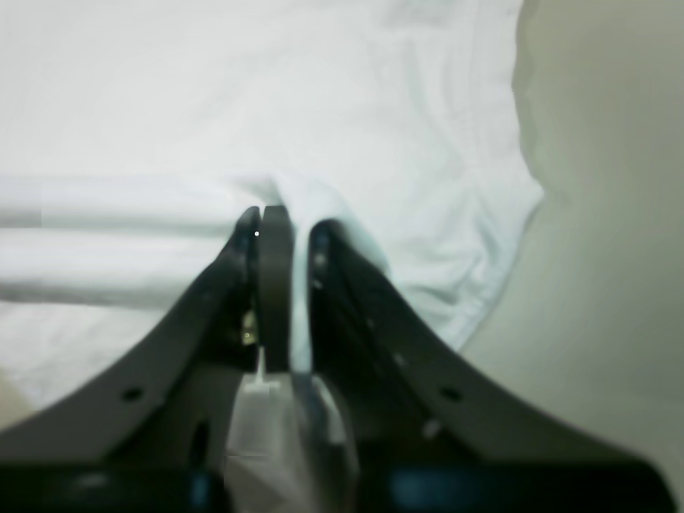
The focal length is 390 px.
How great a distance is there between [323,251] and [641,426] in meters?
0.209

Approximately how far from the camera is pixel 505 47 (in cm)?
22.7

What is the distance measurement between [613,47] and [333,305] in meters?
0.260

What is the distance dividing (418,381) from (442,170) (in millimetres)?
160

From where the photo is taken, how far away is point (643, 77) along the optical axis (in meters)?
0.242

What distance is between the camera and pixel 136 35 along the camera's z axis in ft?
0.650

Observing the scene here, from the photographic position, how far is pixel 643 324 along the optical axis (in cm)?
21.6

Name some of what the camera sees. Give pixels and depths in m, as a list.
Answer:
- T-shirt [215,93]: 0.203 m

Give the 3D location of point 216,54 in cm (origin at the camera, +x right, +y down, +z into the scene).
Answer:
(-6.8, -10.9, 20.6)

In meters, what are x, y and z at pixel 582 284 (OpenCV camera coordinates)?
(0.126, 0.015, 0.215)

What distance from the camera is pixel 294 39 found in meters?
0.213

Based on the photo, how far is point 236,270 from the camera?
92 mm

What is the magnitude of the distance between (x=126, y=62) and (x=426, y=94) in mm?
159

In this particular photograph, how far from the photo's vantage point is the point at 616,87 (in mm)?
238

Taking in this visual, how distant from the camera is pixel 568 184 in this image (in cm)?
22.3
